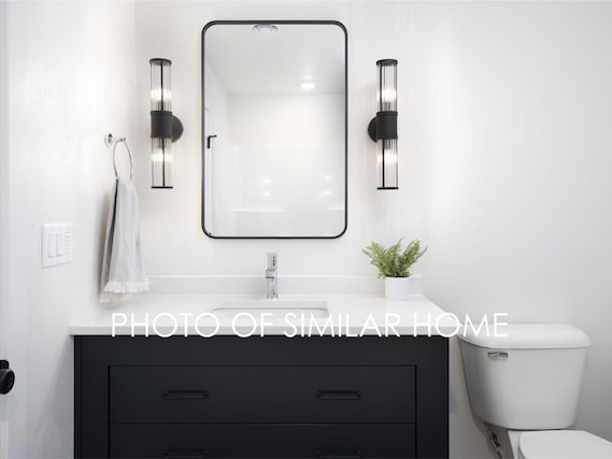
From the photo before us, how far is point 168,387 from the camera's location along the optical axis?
59.3 inches

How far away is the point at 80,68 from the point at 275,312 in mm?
1104

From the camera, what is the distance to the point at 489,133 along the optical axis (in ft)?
6.76

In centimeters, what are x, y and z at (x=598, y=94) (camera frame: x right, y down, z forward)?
(122, -56, 204)

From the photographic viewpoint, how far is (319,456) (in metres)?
1.49

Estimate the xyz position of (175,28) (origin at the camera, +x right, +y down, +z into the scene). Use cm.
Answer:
(-55, -85, 209)

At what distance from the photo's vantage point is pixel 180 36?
6.85 ft

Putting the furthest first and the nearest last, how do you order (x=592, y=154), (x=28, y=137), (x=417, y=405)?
1. (x=592, y=154)
2. (x=417, y=405)
3. (x=28, y=137)

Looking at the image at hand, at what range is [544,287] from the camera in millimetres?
2053

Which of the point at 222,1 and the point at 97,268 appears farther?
the point at 222,1

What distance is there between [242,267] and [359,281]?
0.50 meters

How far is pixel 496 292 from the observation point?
206cm

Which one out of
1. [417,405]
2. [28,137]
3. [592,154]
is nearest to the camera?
[28,137]

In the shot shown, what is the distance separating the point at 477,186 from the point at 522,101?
401 mm

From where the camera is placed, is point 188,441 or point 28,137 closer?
point 28,137

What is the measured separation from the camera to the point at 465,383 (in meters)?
2.05

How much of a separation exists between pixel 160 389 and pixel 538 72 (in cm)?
190

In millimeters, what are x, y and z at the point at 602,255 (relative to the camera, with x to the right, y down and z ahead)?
(1236, 107, 2041)

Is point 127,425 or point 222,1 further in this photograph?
point 222,1

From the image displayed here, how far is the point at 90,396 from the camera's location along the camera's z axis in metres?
1.51

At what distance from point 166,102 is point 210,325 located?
38.4 inches

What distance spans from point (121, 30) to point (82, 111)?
1.76ft

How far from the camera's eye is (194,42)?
209 centimetres
